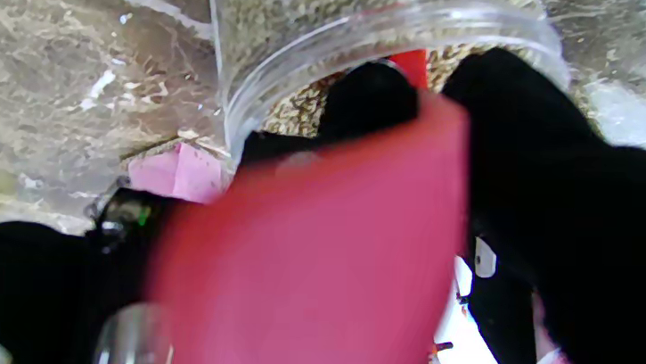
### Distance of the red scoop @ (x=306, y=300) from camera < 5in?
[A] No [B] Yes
B

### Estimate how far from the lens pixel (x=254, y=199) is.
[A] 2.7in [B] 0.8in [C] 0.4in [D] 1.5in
A

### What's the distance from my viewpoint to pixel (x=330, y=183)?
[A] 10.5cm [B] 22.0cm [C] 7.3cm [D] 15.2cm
C

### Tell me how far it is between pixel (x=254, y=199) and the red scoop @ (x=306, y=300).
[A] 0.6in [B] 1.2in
A

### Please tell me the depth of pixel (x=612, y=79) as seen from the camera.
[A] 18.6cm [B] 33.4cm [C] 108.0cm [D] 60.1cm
B

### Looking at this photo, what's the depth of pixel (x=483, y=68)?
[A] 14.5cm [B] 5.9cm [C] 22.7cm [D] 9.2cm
D

